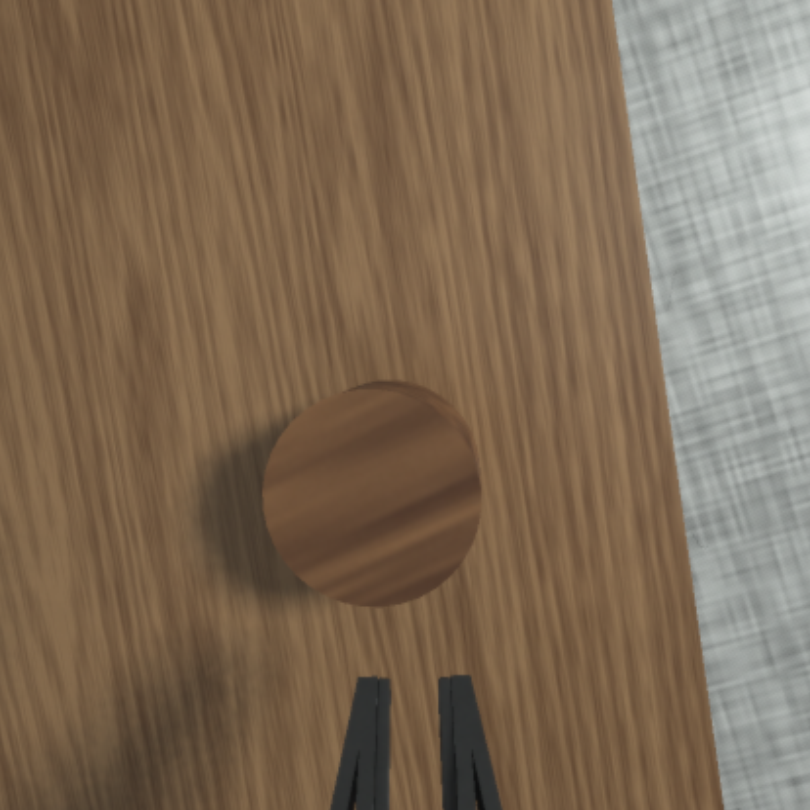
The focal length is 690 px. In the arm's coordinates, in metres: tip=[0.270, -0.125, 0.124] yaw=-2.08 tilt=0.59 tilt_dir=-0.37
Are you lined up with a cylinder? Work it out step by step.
Cylinder: at (374, 494)
Spot straight below the gripper: (436, 556)
Gap right in the picture ≈ -0.011 m
Gap up in the picture ≈ 0.024 m
Picture right, in the arm's axes = (cos(yaw), sin(yaw)) = (cos(-2.08), sin(-2.08)) = (-0.487, -0.873)
Picture up, in the arm's axes = (-sin(yaw), cos(yaw)) = (0.873, -0.487)
Move = gap right * picture right + gap up * picture up = -0.011 * (-0.487, -0.873) + 0.024 * (0.873, -0.487) = (0.026, -0.002) m
Target = tip + move = (0.270, -0.125) + (0.026, -0.002) = (0.296, -0.127) m
Length of the move = sqrt(0.026^2 + (-0.002)^2) = 0.026 m
Lined up (within 0.02 m)? 0.026 >= 0.02, so no
